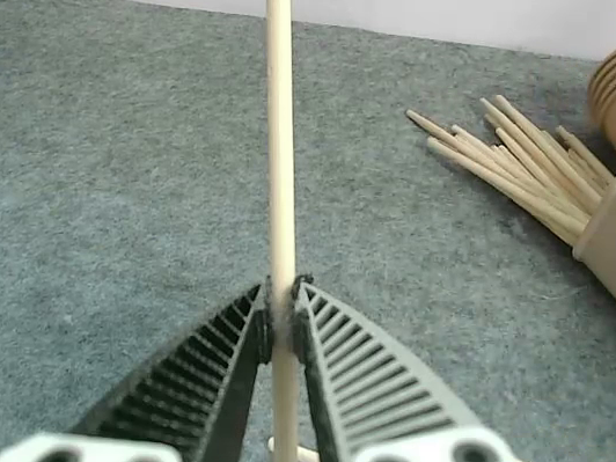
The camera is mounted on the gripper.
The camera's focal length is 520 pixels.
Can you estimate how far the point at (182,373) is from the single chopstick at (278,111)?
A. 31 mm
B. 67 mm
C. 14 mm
B

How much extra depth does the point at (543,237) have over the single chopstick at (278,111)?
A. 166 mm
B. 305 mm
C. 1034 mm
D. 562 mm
A

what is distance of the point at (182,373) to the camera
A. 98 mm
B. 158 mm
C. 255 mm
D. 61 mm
A

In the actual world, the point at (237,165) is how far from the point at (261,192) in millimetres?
31 mm

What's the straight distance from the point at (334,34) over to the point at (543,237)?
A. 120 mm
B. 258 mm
B

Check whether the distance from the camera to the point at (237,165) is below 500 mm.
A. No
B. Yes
B

